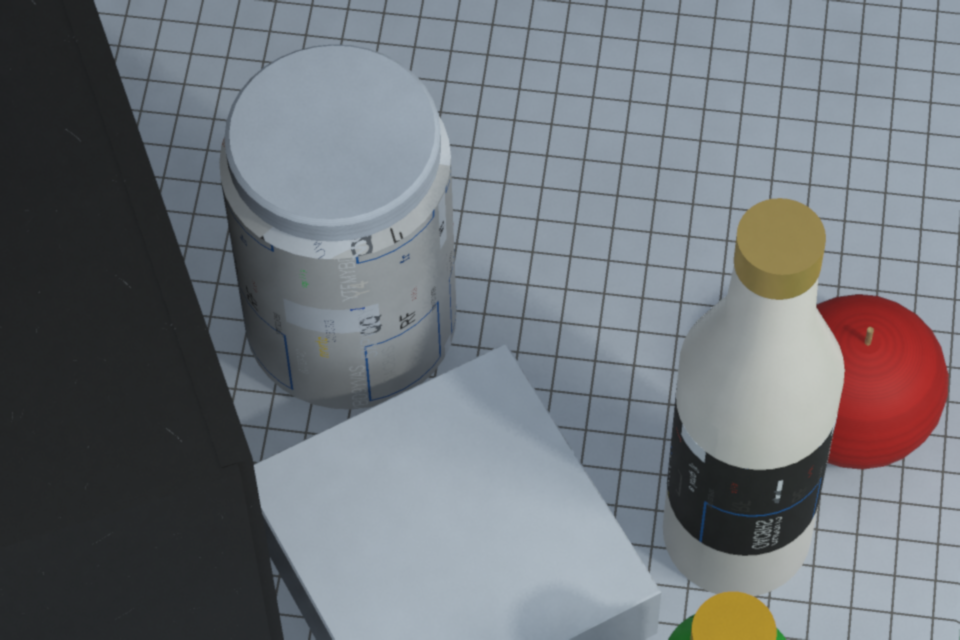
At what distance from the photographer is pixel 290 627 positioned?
46.63 inches

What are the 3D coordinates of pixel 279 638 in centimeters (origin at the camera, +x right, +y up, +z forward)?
(-6.9, -10.9, 102.3)

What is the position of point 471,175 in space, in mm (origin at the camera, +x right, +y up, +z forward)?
(-4, 62, 1287)

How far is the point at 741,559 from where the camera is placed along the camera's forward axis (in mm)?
1157

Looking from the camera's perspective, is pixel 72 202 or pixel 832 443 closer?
pixel 72 202

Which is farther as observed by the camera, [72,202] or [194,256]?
[194,256]

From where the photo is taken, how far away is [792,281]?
999 millimetres

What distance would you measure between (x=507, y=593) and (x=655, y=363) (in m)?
0.143

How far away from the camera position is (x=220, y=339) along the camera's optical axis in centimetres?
124.8

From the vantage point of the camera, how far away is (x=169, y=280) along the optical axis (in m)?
0.934

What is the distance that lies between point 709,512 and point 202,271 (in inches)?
10.32

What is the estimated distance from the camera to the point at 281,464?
1.173m

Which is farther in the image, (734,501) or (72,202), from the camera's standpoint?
(734,501)

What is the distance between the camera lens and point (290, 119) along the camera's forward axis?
112.5 centimetres

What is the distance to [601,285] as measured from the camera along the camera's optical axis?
125.9 cm

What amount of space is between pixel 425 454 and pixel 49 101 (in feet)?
0.882

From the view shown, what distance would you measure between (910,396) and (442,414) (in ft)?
0.605

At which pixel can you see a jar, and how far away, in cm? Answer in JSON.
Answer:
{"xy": [341, 225], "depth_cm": 110.4}
